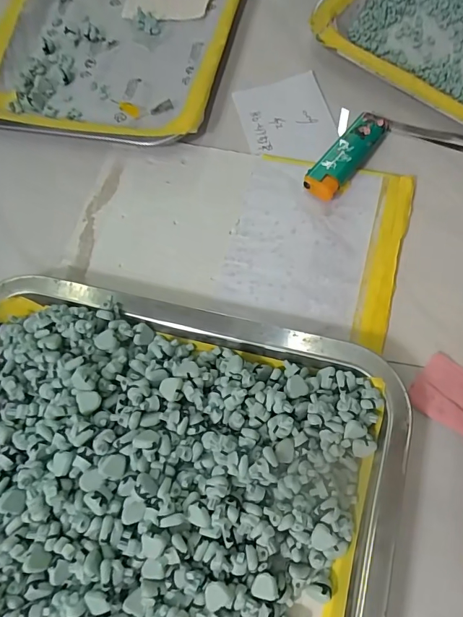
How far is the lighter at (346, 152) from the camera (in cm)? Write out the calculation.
Endpoints: (382, 117), (311, 194)
Real span ~ 7.1 cm
Span in the image = sqrt((382 - 311)**2 + (194 - 117)**2) = 105 px
Focal length ~ 420 px
Distance from the camera = focal length * real span / span in the image = 420 * 7.1 / 105 = 28.4 cm
